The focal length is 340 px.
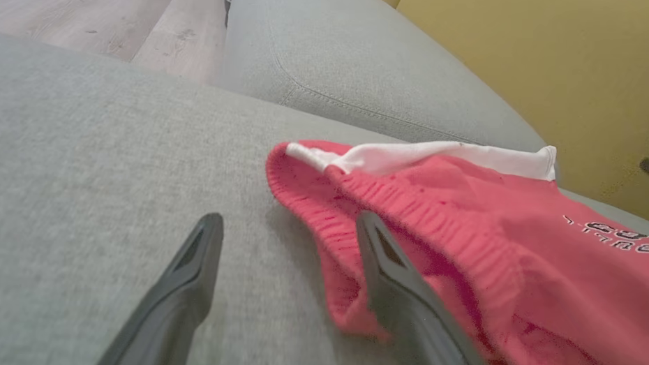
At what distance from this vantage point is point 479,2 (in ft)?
3.31

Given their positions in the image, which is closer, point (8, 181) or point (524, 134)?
point (8, 181)

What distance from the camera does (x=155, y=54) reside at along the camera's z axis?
1.04m

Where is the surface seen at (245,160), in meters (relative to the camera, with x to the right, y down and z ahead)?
(-0.040, -0.011, 0.173)

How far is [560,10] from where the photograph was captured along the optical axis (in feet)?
2.55

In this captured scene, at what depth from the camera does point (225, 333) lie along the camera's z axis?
0.10 metres

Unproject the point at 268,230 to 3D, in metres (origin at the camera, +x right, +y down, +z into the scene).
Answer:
(-0.023, 0.020, 0.140)

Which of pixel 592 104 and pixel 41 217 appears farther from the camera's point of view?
pixel 592 104

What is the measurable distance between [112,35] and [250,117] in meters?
1.10

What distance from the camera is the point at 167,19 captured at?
1.30 metres

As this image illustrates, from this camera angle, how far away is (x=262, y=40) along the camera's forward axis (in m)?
0.54

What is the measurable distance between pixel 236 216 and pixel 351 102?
338 mm

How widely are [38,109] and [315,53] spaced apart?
386mm

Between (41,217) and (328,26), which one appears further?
(328,26)

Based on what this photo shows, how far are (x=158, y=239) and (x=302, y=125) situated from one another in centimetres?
14.7

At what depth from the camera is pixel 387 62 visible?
1.785 ft

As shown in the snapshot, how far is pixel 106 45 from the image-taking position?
3.160 feet
